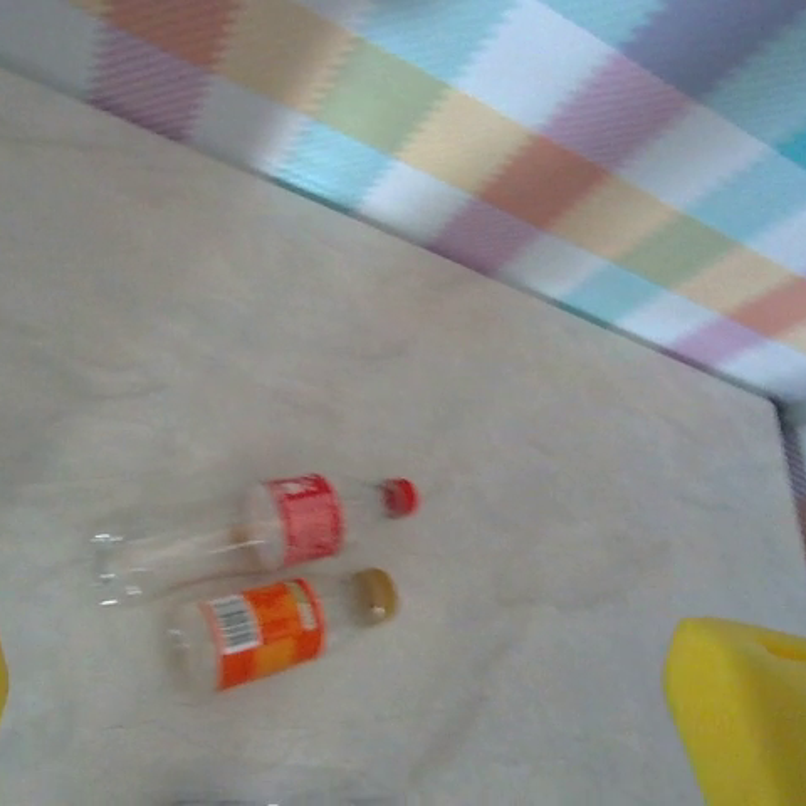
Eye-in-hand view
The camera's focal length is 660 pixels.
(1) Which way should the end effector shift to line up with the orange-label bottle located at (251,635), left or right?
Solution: Left.
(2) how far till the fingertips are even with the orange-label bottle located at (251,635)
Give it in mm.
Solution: 232 millimetres.
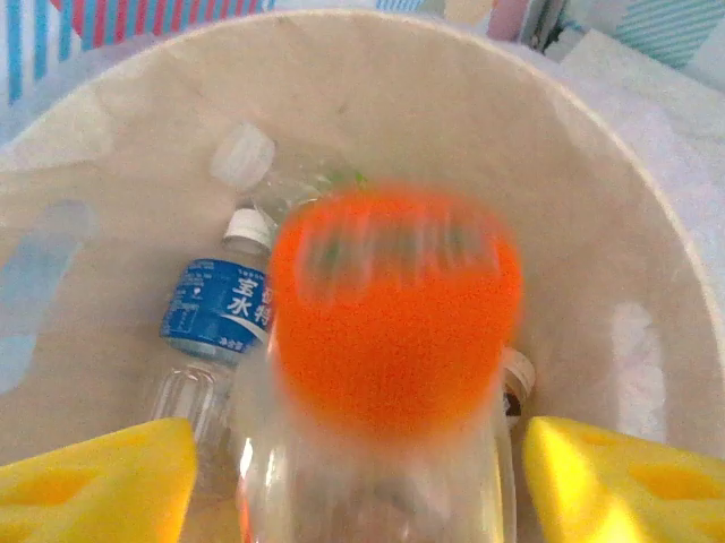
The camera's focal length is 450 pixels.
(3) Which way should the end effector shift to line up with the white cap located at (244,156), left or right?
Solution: Left.
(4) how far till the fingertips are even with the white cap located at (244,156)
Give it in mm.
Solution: 171 millimetres.
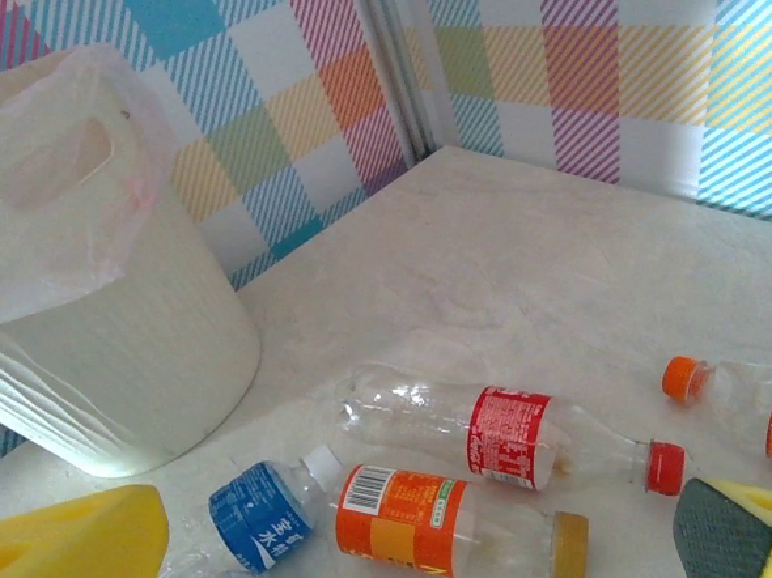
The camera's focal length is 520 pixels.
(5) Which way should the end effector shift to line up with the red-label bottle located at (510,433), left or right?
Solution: Right.
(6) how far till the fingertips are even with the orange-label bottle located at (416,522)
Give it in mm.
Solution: 151 millimetres.
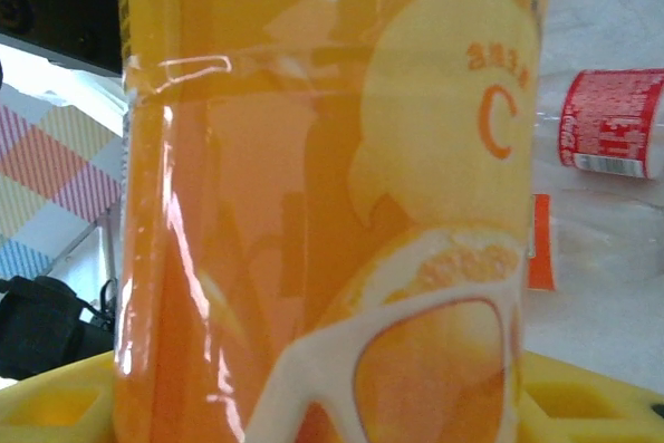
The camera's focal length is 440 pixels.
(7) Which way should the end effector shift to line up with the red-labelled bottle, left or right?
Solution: Right.
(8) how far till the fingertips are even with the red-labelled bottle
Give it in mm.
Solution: 167 millimetres.
